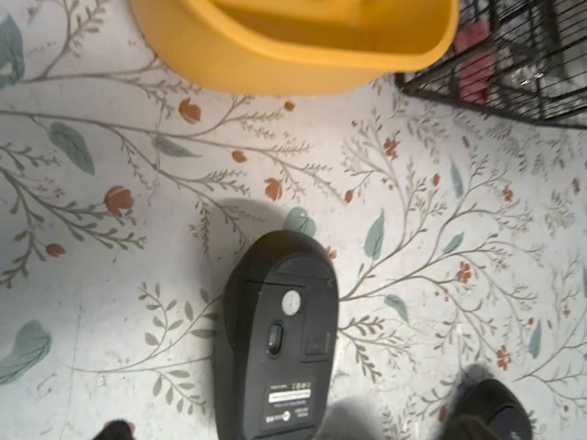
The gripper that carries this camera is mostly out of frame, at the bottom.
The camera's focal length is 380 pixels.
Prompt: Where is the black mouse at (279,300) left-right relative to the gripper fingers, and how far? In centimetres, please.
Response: 0.4 cm to the left

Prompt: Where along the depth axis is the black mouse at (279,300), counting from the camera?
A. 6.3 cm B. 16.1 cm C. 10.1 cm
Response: B

